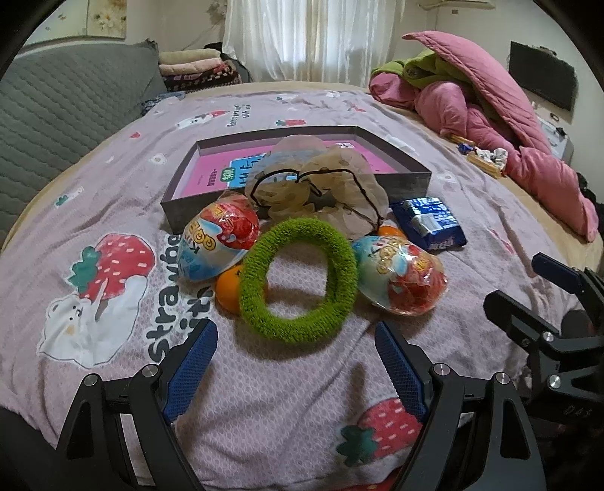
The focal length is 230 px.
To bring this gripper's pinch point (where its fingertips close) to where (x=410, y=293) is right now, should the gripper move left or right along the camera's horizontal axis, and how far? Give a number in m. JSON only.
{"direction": "right", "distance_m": 0.066}

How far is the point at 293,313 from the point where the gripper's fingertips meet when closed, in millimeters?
27

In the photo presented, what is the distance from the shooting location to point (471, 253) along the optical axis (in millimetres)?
194

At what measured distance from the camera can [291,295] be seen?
168 mm

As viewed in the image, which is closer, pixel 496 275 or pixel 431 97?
pixel 496 275

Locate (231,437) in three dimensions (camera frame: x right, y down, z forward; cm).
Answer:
(-3.9, 10.4, 10.2)

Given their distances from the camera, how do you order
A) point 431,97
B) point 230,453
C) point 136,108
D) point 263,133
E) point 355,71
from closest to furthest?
point 230,453 < point 263,133 < point 431,97 < point 136,108 < point 355,71

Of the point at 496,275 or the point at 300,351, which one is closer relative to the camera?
the point at 300,351

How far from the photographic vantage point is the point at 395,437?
0.105 m

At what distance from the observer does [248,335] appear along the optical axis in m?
0.144

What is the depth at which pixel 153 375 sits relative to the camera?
6.4 centimetres

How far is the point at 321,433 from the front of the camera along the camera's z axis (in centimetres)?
10.7

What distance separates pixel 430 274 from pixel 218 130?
51.9 cm

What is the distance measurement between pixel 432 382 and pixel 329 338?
3.19 inches

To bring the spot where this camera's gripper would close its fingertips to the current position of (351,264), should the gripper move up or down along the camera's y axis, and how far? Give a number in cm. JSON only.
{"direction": "up", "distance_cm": 3.2}

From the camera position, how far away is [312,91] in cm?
79.8

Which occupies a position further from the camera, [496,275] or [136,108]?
[136,108]

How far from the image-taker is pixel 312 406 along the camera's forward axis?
0.115 metres

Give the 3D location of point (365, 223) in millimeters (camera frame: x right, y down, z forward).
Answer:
(54, -29, 180)

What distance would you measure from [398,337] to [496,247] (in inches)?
8.01

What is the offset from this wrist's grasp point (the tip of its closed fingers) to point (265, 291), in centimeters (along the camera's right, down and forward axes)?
(-2.3, -1.1, 3.4)

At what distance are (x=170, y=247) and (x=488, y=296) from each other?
248 mm

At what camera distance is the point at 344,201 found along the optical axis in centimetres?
17.6

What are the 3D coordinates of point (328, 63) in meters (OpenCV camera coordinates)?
(0.363, -2.321, 2.028)

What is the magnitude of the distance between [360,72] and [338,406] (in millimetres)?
3284

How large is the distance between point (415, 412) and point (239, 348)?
0.109 metres

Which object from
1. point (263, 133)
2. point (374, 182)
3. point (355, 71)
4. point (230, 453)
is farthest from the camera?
point (355, 71)
